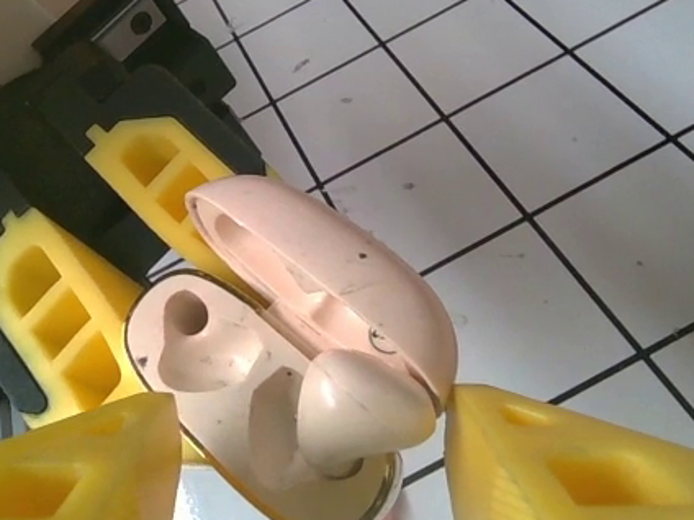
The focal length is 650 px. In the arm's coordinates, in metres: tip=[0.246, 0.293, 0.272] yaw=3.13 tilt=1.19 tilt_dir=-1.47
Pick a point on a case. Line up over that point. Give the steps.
Case: pixel (211, 381)
Spot straight below the gripper: (308, 421)
Gap right in the picture ≈ -0.018 m
Gap up in the picture ≈ 0.011 m
Picture right, in the arm's axes = (cos(yaw), sin(yaw)) = (cos(3.13), sin(3.13)) = (-1.000, 0.012)
Picture up, in the arm's axes = (-sin(yaw), cos(yaw)) = (-0.012, -1.000)
Move = gap right × picture right + gap up × picture up = -0.018 × (-1.000, 0.012) + 0.011 × (-0.012, -1.000) = (0.018, -0.011) m
Target = tip + move = (0.246, 0.293) + (0.018, -0.011) = (0.264, 0.282) m
Distance to move = √(0.018² + (-0.011)²) = 0.021 m
Lined up already (within 0.02 m)? 0.021 ≥ 0.02, so no
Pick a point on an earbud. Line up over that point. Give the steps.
Earbud: pixel (370, 406)
Spot straight below the gripper: (308, 421)
Gap right in the picture ≈ 0.010 m
Gap up in the picture ≈ 0.000 m
Picture right, in the arm's axes = (cos(yaw), sin(yaw)) = (cos(3.13), sin(3.13)) = (-1.000, 0.012)
Picture up, in the arm's axes = (-sin(yaw), cos(yaw)) = (-0.012, -1.000)
Move = gap right × picture right + gap up × picture up = 0.010 × (-1.000, 0.012) + 0.000 × (-0.012, -1.000) = (-0.010, 0.000) m
Target = tip + move = (0.246, 0.293) + (-0.010, 0.000) = (0.236, 0.293) m
Distance to move = √((-0.010)² + 0.000²) = 0.010 m
Lined up already (within 0.02 m)? 0.010 < 0.02, so yes
